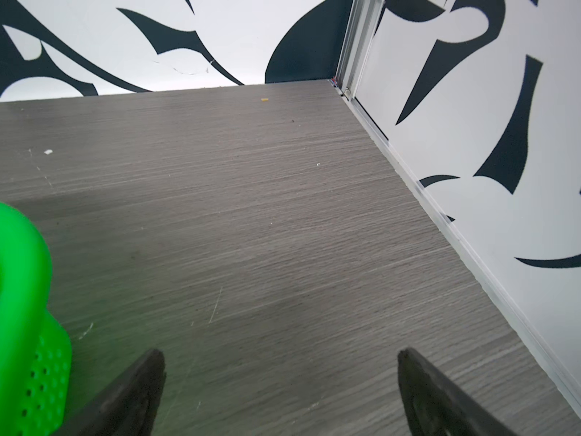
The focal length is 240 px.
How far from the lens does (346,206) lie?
27.4 centimetres

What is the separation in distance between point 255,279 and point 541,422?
231mm

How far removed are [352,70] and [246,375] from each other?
471 millimetres

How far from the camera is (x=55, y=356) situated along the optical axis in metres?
0.13

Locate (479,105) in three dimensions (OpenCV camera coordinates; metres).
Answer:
(0.208, -0.116, 0.274)

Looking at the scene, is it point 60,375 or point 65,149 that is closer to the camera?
point 60,375

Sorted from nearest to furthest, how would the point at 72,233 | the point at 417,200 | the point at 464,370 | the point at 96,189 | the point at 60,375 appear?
1. the point at 60,375
2. the point at 464,370
3. the point at 72,233
4. the point at 96,189
5. the point at 417,200

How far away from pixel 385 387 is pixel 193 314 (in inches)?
6.01

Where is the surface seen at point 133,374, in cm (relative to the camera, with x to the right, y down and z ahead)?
(-5.0, 4.6, 7.5)

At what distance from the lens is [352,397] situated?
17.2 cm

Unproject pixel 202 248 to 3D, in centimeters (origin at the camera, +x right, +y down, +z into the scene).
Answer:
(-8.2, 2.7, 22.4)

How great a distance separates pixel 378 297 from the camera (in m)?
0.22

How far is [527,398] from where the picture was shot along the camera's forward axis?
0.19 meters

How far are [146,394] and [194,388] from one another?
0.10 m

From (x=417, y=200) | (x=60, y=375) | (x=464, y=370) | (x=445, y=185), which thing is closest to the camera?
(x=60, y=375)

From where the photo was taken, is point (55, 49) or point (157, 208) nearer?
point (157, 208)

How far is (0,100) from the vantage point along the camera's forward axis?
1.089ft

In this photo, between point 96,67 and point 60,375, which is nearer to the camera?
point 60,375

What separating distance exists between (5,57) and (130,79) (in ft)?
0.46

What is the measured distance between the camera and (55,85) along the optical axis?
344 mm

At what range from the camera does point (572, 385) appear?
237 mm

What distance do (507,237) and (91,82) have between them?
1.901 feet

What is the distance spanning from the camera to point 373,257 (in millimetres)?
240
